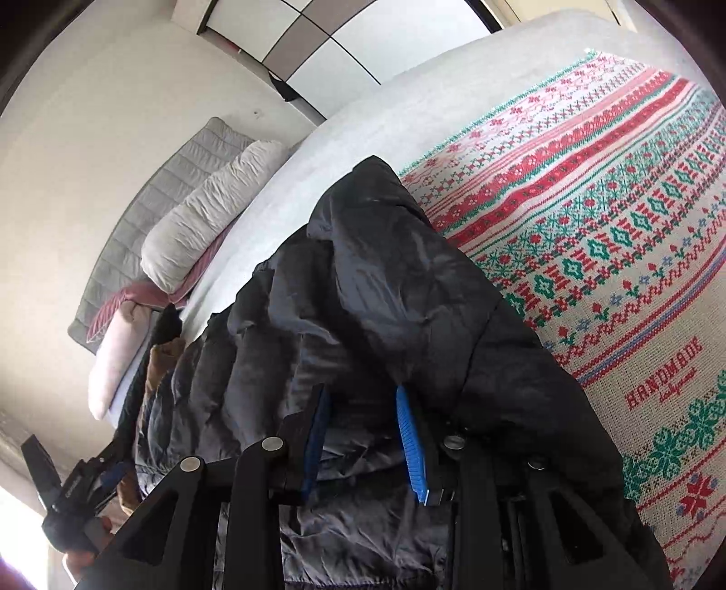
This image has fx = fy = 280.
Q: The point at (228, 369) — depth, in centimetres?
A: 20.2 cm.
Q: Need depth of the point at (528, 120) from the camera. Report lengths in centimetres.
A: 16.3 cm.
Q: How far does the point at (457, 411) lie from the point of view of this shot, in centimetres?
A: 10.3 cm.
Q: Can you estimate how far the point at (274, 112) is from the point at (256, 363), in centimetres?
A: 235.8 cm.
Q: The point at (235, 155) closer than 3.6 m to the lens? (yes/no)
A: Yes.
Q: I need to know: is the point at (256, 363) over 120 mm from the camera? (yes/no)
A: Yes.
